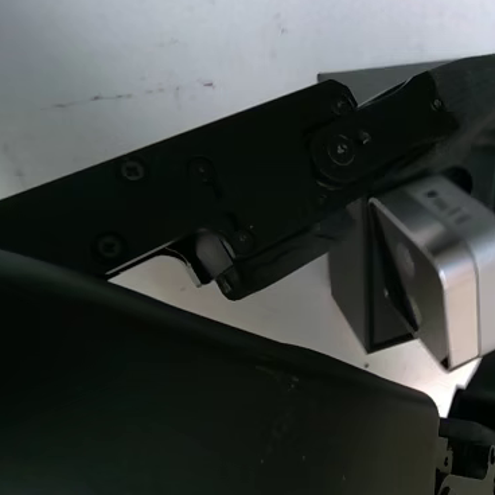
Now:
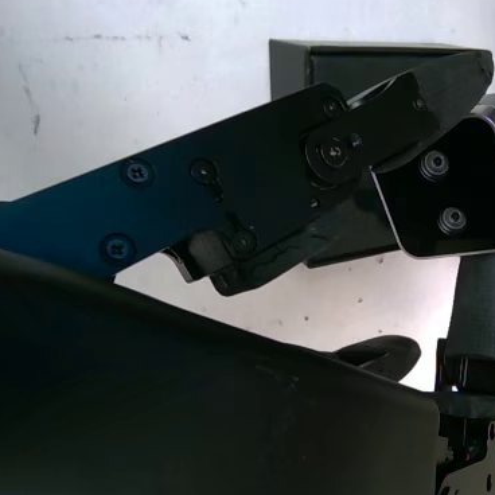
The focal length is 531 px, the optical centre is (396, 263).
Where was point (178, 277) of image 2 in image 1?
hidden
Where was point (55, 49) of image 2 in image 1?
[46, 119]
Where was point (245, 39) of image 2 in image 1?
[286, 77]
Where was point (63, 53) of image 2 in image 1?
[57, 123]
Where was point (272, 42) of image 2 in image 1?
[322, 78]
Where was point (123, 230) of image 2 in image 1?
on the gripper
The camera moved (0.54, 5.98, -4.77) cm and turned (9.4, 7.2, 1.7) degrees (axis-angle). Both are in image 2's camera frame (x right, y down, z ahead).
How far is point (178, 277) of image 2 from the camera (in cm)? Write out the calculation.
In image 1: hidden, so can't triangulate
Depth by eye: about 23.5 cm
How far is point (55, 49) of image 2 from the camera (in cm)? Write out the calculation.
In image 1: (46, 119)
Lens distortion: too large to triangulate
Depth by eye: about 17.7 cm
